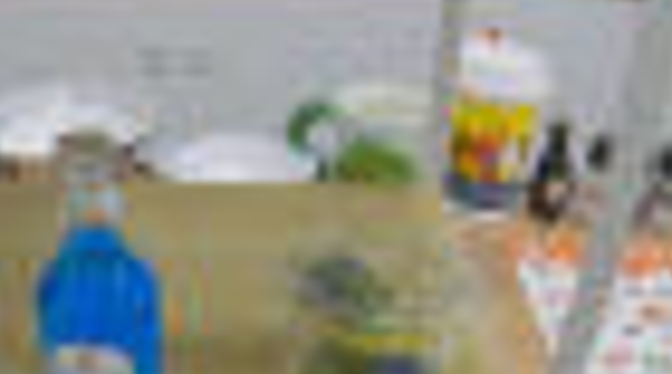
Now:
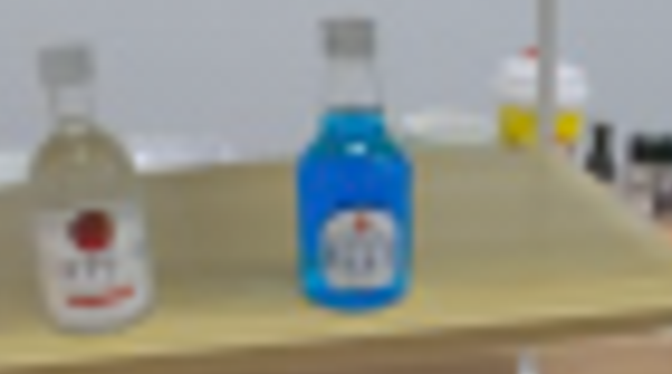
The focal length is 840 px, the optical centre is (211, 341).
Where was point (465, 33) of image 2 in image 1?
out of view
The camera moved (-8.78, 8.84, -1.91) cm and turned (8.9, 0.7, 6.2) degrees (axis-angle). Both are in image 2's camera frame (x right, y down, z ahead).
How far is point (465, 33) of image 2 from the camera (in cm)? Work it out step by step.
Match in image 1: out of view, so can't triangulate
Depth ≈ 198.3 cm
